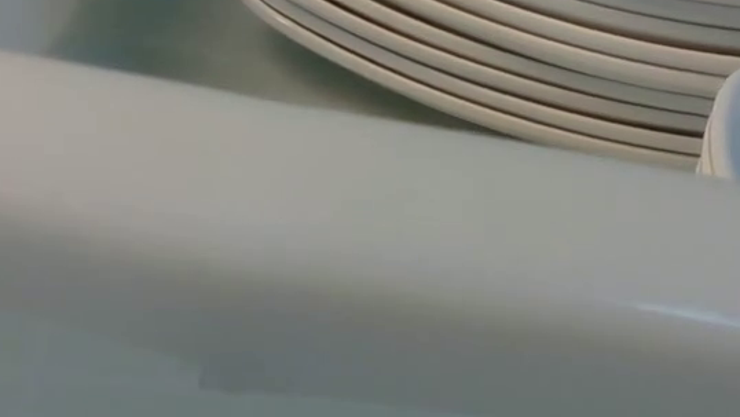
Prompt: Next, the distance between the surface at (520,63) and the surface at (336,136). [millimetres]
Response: 234 mm

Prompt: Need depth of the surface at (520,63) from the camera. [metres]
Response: 0.376 m

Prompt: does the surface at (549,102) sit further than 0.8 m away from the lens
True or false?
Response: false

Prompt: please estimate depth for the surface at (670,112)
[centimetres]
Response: 36.8 cm

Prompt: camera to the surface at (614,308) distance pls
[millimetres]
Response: 135 mm

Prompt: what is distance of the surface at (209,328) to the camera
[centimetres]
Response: 14.3 cm

